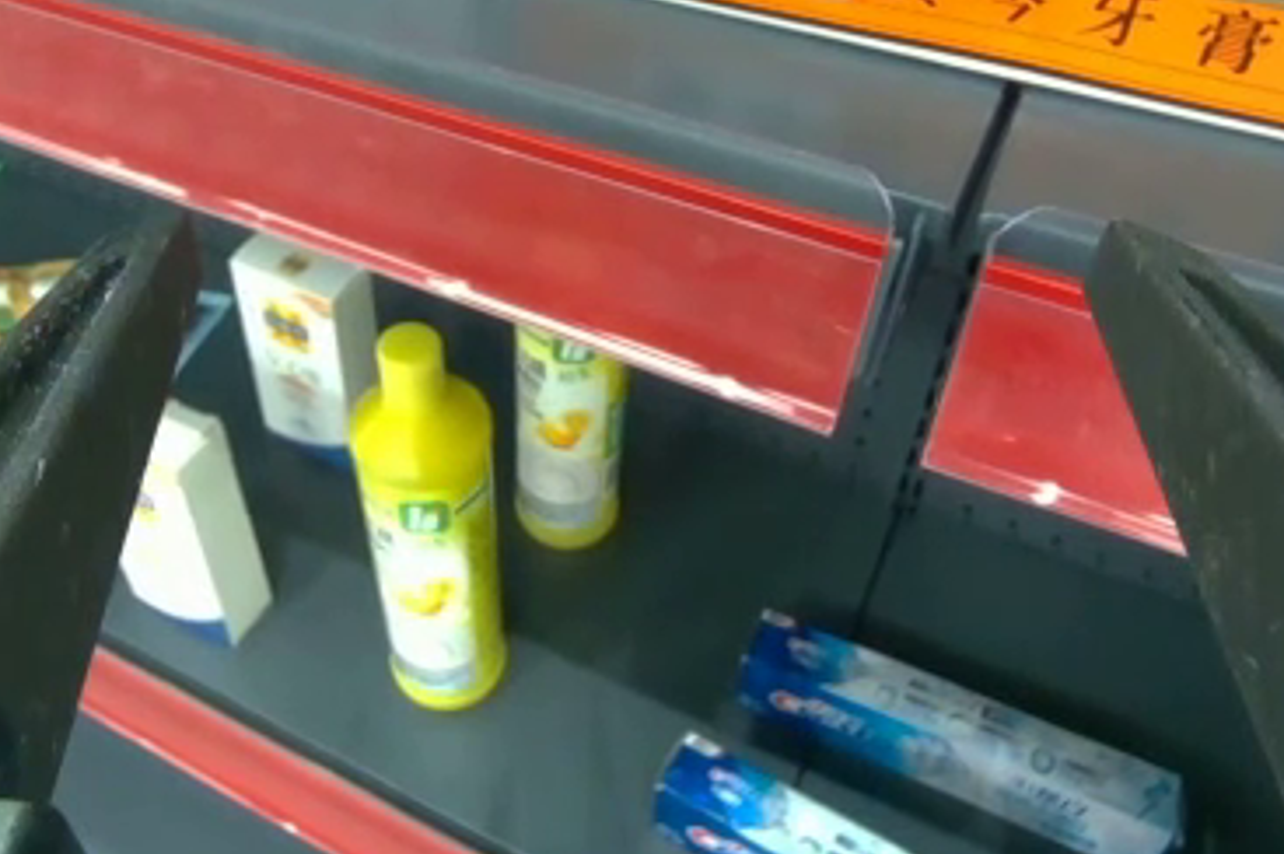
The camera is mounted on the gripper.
[INFO] the yellow bottle at x=425, y=414 span across: 5 cm
[INFO] the yellow bottle at x=425, y=414 depth from viewpoint: 46 cm
